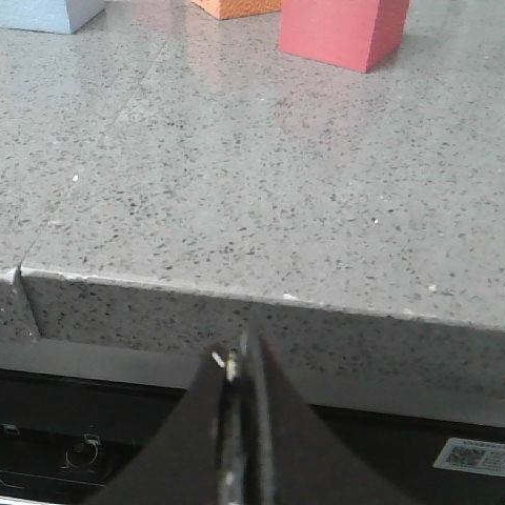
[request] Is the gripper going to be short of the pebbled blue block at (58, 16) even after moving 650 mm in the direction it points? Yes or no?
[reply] No
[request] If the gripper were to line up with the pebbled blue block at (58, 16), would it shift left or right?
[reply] left
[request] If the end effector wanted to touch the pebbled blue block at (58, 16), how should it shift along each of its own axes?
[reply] 120 mm to the left, 89 mm up, 285 mm forward
